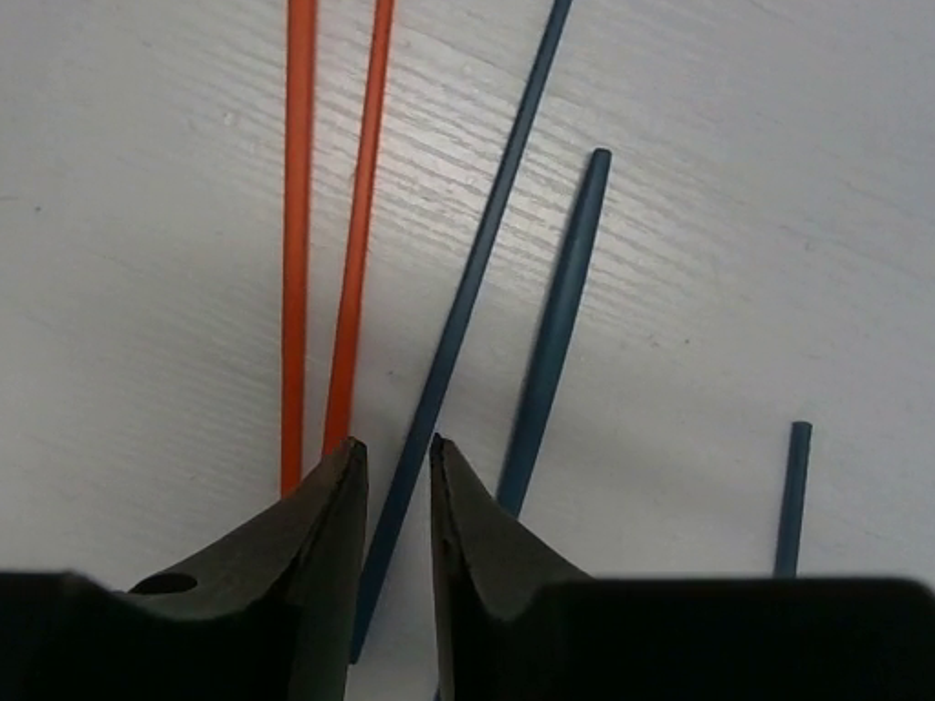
Q: how much distance between gripper fingers and the orange stick at pixel (340, 398)
(in cm) Reply in plain English.
A: Estimated at 4.6 cm.
Q: how much further forward from the gripper tips to the blue-grey stick at pixel (393, 513)
(in cm) Reply in plain English.
A: The blue-grey stick at pixel (393, 513): 1.4 cm.
Q: Is the robot's tool lined up with the blue-grey stick at pixel (393, 513), allowing 3 cm of error? Reply YES or NO.
A: NO.
